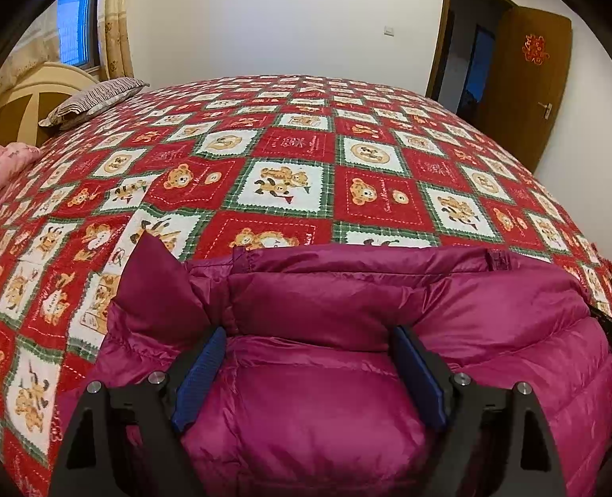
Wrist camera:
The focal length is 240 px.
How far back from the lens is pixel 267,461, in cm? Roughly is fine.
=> About 6 centimetres from the camera.
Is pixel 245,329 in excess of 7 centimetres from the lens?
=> yes
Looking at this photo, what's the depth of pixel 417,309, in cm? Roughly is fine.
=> I'd say 11 centimetres.
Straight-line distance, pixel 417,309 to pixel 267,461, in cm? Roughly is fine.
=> 9 centimetres or so.
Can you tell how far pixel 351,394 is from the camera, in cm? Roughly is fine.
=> 8 centimetres.
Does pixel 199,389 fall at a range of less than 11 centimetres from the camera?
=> yes
